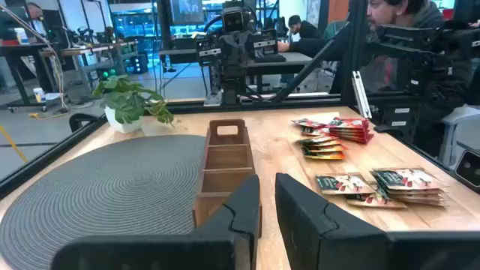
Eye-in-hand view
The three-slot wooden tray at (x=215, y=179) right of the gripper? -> No
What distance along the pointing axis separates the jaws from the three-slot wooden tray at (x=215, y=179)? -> 185 millimetres along the approach axis.
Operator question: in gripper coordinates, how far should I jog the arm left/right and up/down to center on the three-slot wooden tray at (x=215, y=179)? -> You'd move 46 millimetres left and 106 millimetres down.
